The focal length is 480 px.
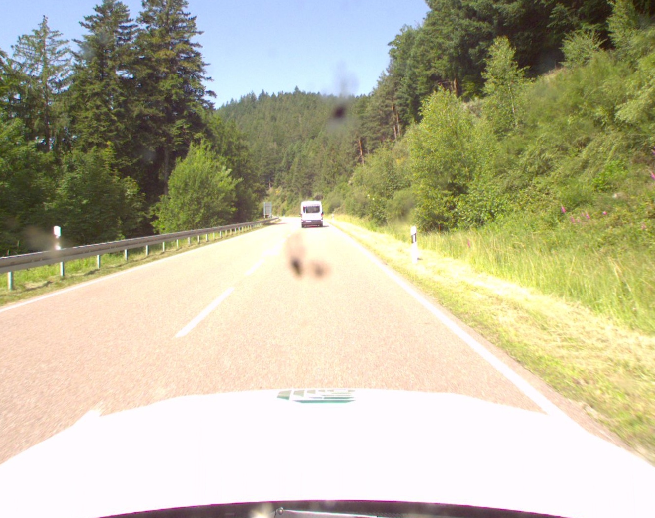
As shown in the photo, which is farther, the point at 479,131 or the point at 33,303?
the point at 479,131

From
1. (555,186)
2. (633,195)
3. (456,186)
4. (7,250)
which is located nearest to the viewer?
(633,195)

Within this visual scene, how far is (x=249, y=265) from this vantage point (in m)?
13.9

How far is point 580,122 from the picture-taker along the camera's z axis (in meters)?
16.3

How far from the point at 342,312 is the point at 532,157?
13321mm

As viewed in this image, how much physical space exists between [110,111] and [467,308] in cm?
4288

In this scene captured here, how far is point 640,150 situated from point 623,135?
146cm

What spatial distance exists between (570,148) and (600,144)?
879mm

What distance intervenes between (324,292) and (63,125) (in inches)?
1594

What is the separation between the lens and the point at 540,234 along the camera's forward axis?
43.7 feet

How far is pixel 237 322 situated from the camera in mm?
6942

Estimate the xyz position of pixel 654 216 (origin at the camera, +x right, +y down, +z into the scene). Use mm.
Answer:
(6624, -896, 10003)

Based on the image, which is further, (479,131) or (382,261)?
(479,131)

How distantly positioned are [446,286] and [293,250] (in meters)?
10.1

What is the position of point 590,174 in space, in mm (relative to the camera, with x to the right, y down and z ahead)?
(7826, -2531, 14468)

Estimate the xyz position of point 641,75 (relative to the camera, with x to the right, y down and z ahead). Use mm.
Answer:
(9812, -5710, 14927)

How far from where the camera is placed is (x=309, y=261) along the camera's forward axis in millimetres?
14803

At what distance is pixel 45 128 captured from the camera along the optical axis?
41.3 meters

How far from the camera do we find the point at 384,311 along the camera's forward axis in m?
7.42

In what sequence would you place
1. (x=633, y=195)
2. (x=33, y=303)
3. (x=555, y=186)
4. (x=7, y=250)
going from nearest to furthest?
(x=33, y=303) < (x=633, y=195) < (x=555, y=186) < (x=7, y=250)

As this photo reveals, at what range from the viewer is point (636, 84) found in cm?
1368

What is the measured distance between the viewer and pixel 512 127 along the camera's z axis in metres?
21.1

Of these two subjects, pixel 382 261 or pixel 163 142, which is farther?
pixel 163 142
